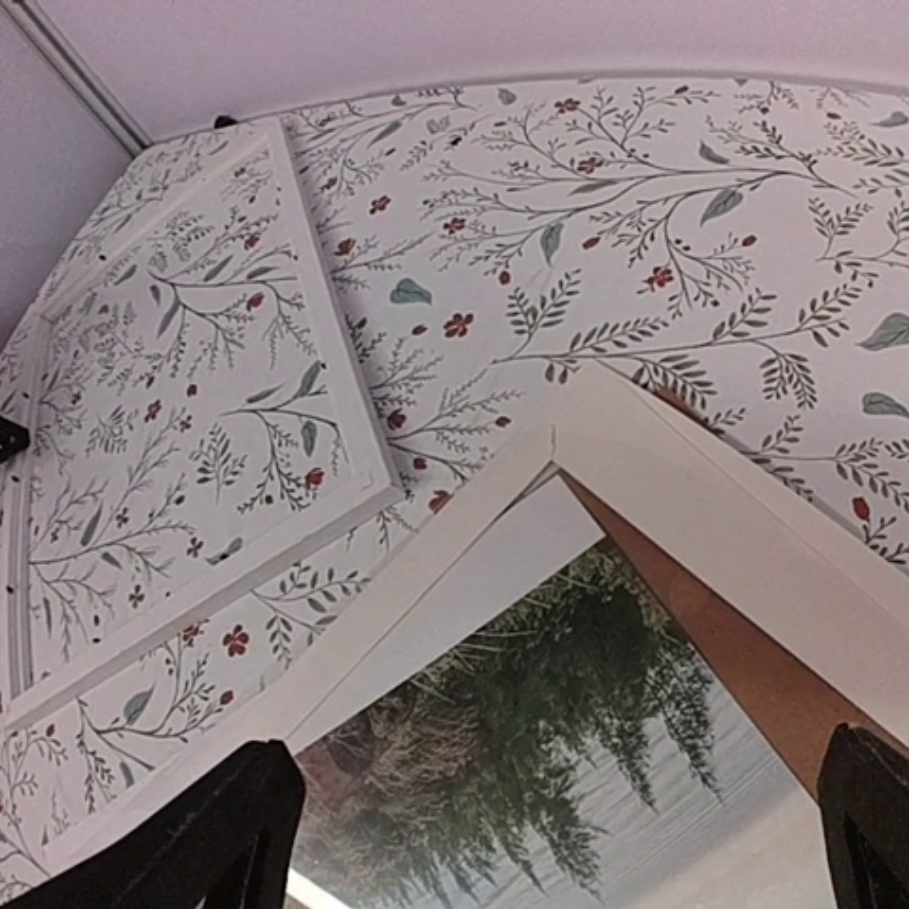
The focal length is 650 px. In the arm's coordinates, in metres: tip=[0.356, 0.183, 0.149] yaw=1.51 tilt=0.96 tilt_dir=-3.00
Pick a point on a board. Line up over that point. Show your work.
Board: pixel (752, 644)
Going straight down, the gripper lands at: (663, 770)
Offset right in the picture ≈ 0.035 m
Offset up in the picture ≈ 0.043 m
Picture right, in the arm's axes = (cos(yaw), sin(yaw)) = (cos(1.51), sin(1.51)) = (0.061, 0.998)
Picture up, in the arm's axes = (-sin(yaw), cos(yaw)) = (-0.998, 0.061)
Move = offset right × picture right + offset up × picture up = 0.035 × (0.061, 0.998) + 0.043 × (-0.998, 0.061) = (-0.041, 0.038) m
Goal = tip + move = (0.356, 0.183) + (-0.041, 0.038) = (0.315, 0.221) m
Distance to move = √((-0.041)² + 0.038²) = 0.056 m
Lined up before moving (within 0.02 m)? 0.056 ≥ 0.02, so no
